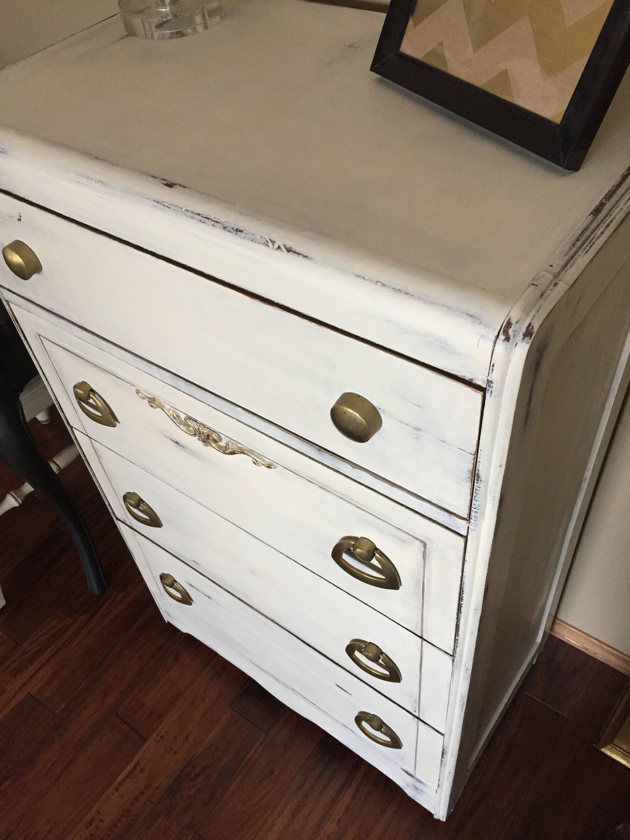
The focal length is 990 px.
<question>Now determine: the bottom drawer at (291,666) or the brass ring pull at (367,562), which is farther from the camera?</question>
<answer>bottom drawer</answer>
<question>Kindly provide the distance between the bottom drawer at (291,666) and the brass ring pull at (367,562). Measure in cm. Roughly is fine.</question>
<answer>48</answer>
